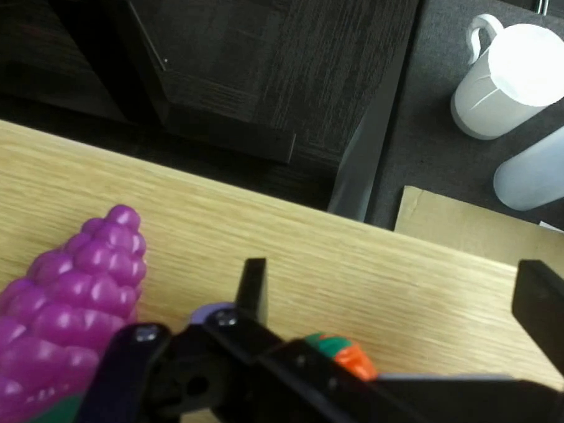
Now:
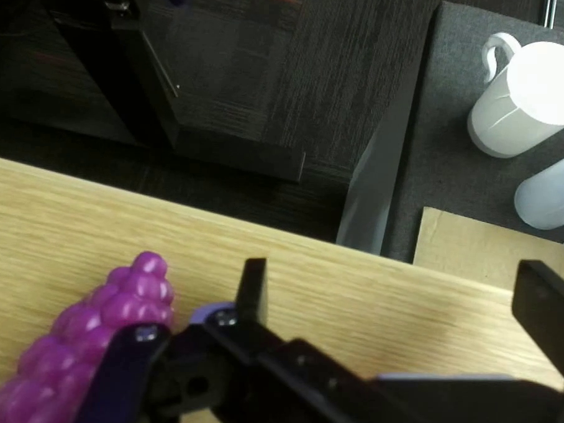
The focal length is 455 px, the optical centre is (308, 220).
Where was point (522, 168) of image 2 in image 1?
[501, 149]
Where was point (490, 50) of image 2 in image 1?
[474, 31]
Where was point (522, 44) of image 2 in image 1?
[505, 25]
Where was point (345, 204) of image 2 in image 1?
[333, 186]
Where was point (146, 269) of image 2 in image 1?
[119, 220]
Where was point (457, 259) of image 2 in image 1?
[435, 237]
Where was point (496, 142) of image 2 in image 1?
[477, 123]
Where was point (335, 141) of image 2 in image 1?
[325, 124]
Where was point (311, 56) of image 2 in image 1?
[304, 38]
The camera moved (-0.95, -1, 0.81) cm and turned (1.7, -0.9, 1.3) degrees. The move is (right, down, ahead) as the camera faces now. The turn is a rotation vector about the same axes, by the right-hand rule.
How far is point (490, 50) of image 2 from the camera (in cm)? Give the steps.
In image 1: (474, 31)
Lens distortion: small
Corrected for the turn = (474, 31) rotated by (-1.7, 0.9, -1.3) degrees = (476, 42)
Shift in x = 476 − 490 = -14 px
Pixels from centre = 476 − 308 = 168 px
Depth = (focal length × move right − pixels from centre × move ahead) / shift = (455 × (-0.95) − 168 × 0.81) / (-14) = (-432.25 − 136.08) / (-14) = -568.33 / (-14) = 40.6 cm
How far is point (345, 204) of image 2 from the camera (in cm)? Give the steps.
In image 1: (333, 186)
Lens distortion: small
Corrected for the turn = (333, 186) rotated by (-1.7, 0.9, -1.3) degrees = (339, 199)
Shift in x = 339 − 345 = -6 px, too small to triangulate
Estimated depth ≈ 99.5 cm
